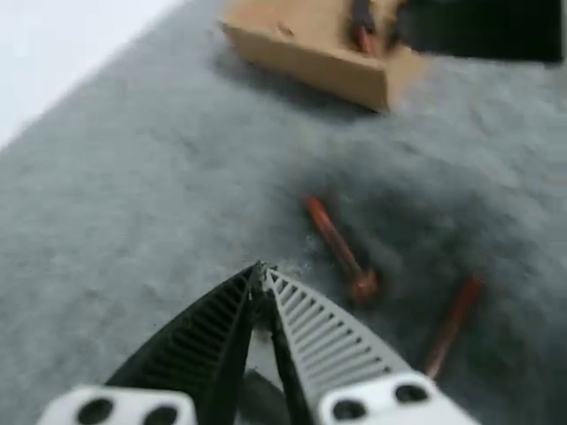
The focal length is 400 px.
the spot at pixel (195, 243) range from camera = 25.0 cm
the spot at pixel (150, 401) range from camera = 7.1 cm
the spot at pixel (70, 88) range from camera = 40.2 cm
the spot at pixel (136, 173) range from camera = 30.2 cm
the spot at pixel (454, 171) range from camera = 21.8 cm
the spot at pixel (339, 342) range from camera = 9.1 cm
